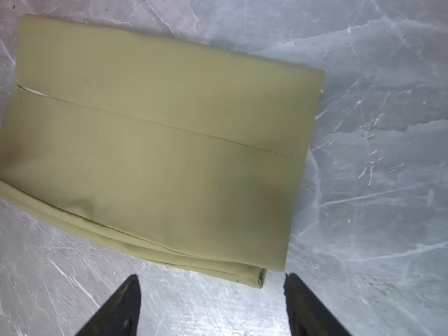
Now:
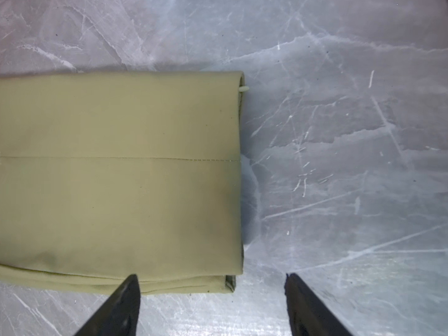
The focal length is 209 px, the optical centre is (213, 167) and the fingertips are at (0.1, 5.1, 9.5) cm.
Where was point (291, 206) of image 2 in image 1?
[354, 194]
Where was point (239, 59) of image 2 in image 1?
[304, 40]
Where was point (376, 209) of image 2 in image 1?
out of view
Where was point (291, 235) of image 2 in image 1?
[353, 223]
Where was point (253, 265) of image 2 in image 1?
[308, 250]
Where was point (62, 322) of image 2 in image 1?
[100, 292]
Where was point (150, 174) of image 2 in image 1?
[204, 152]
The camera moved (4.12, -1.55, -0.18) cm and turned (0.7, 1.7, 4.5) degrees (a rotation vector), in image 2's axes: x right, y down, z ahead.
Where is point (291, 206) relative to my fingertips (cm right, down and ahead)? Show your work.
Match in image 1: (354, 194)
Lens distortion: small
Without the rotation = (354, 194) rotated by (-0.7, -1.7, -4.5) degrees = (347, 185)
Parallax in x = 347 - 291 = 56 px
Pixels from centre = 347 - 213 = 134 px
Depth = (focal length × move right - pixels from centre × move ahead) / parallax = (209 × 4.12 - 134 × (-0.18)) / 56 = (861.08 - (-24.12)) / 56 = 885.2 / 56 = 15.8 cm
Right of the camera = (x - centre x) × depth / focal length = (291 - 213) × 15.8 / 209 = 5.9 cm
Down from the camera = (y - centre y) × depth / focal length = (206 - 167) × 15.8 / 209 = 2.9 cm
From the fingertips = (right, down, depth) - fingertips = (5.9, 2.9, 15.8) - (0.1, 5.1, 9.5) = (5.8, -2.2, 6.3) cm
Between the fingers? no
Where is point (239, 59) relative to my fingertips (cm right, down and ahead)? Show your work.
Match in image 1: (304, 40)
Lens distortion: small
Without the rotation = (304, 40) rotated by (-0.7, -1.7, -4.5) degrees = (286, 39)
Parallax in x = 286 - 239 = 47 px
Pixels from centre = 286 - 213 = 73 px
Depth = (focal length × move right - pixels from centre × move ahead) / parallax = (209 × 4.12 - 73 × (-0.18)) / 47 = (861.08 - (-13.14)) / 47 = 874.22 / 47 = 18.6 cm
Right of the camera ≈ 2.4 cm
Down from the camera ≈ -9.0 cm
From the fingertips = (right, down, depth) - fingertips = (2.4, -9.0, 18.6) - (0.1, 5.1, 9.5) = (2.3, -14.1, 9.1) cm
Between the fingers? no
